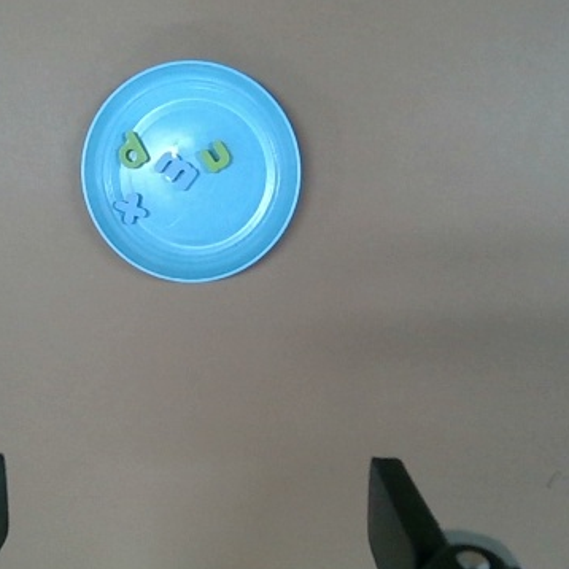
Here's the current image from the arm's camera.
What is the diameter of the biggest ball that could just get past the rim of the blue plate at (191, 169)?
Approximately 19 cm.
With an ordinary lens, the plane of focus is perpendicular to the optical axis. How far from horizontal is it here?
Approximately 10°.
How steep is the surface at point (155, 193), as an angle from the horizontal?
Approximately 1°.
